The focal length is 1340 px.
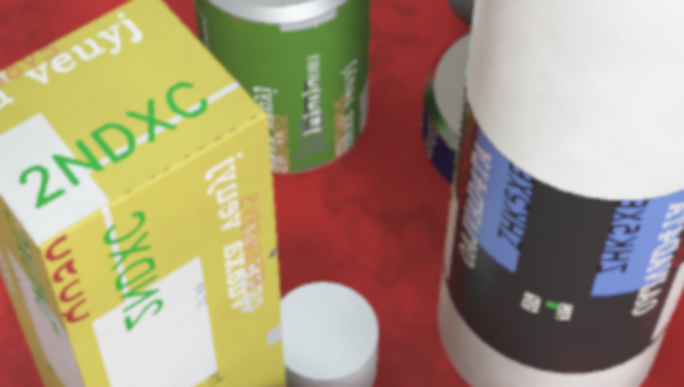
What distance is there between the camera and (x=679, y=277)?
1.554 feet

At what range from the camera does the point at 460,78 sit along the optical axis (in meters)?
0.590

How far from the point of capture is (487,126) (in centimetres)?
42.0

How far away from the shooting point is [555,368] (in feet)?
1.651

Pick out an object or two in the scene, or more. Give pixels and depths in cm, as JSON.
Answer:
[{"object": "box", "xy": [134, 240], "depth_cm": 37.1}, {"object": "can", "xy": [289, 16], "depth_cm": 51.5}]

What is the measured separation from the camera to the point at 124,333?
0.404 m
